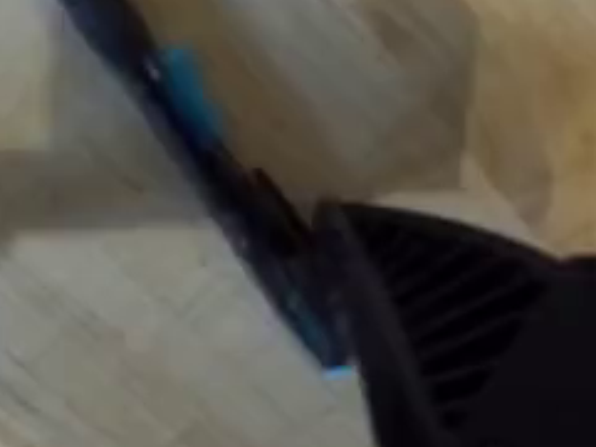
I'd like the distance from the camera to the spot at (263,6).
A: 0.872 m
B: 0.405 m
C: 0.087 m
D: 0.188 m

D

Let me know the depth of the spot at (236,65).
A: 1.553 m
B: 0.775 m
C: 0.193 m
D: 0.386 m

C

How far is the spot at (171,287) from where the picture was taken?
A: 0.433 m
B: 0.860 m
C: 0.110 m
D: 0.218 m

D

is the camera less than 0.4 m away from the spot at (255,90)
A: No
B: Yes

B

